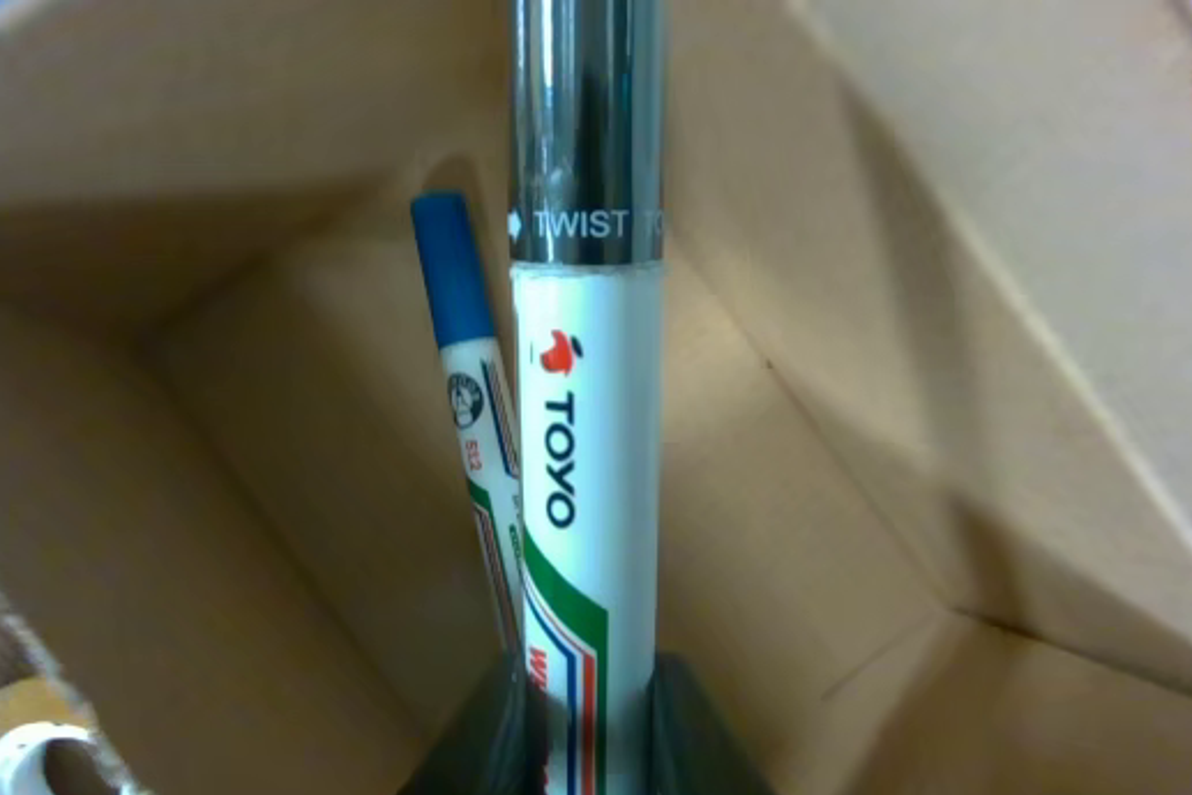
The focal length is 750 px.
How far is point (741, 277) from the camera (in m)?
0.183
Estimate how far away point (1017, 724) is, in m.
0.153
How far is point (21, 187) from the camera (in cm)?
12.1
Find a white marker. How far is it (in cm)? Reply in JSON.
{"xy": [586, 44], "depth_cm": 6.7}
